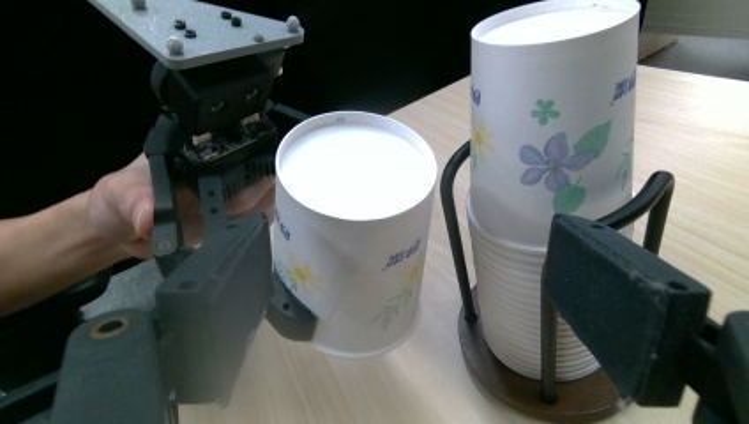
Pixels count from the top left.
1. Planning a pinch grasp: is the white paper cup at (354, 159) narrower than the 12 cm finger gap?
A) Yes
B) No
A)
2. Okay, and how long is the white paper cup at (354, 159)?
A) 5.1 cm
B) 9.5 cm
B)
